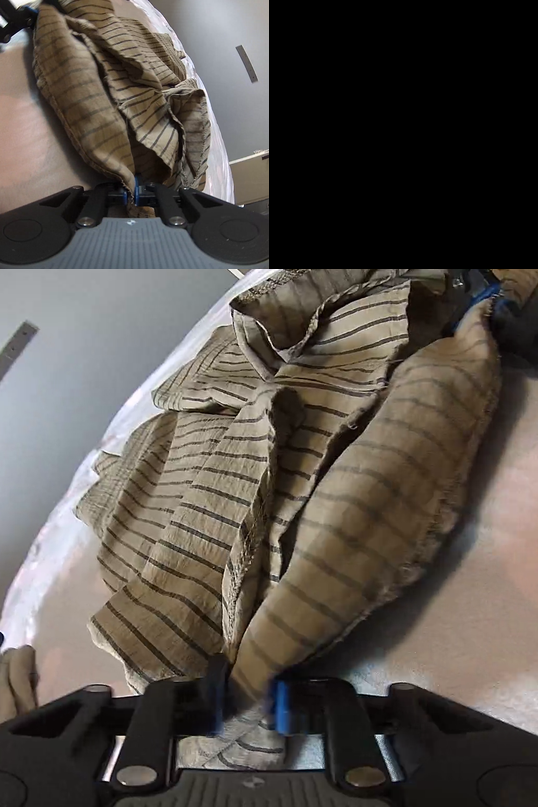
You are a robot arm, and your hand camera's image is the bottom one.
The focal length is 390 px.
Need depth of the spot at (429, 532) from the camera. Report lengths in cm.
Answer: Around 10.9 cm.
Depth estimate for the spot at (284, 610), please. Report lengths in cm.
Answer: The camera is 10.4 cm from the spot at (284, 610).
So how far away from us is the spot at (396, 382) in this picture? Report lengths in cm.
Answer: Maybe 12.3 cm.
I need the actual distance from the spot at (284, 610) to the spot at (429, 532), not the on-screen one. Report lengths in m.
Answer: Looks like 0.050 m.
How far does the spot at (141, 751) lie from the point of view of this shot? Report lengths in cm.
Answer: Roughly 6.2 cm from the viewpoint.
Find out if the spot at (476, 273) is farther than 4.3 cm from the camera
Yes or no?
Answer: Yes
